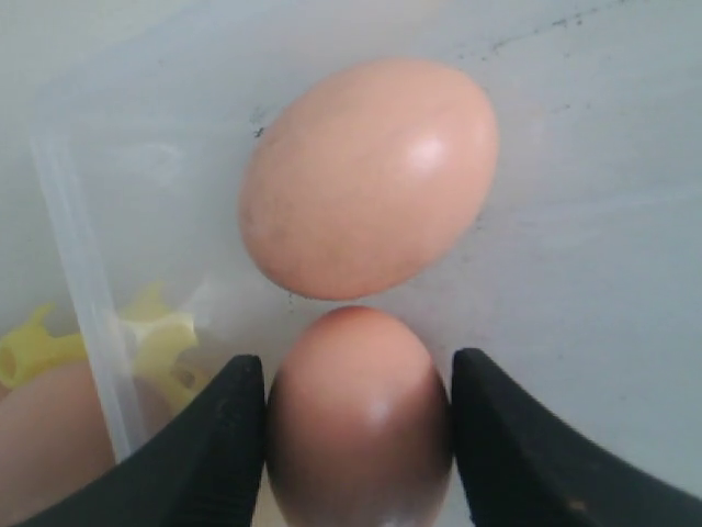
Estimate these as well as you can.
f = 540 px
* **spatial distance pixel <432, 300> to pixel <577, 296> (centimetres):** 3
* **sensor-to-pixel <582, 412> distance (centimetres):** 12
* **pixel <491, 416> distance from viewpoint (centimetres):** 9
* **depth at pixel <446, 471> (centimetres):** 11
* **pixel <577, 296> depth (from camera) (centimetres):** 12
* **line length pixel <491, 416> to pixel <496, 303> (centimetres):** 4
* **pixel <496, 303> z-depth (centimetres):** 13
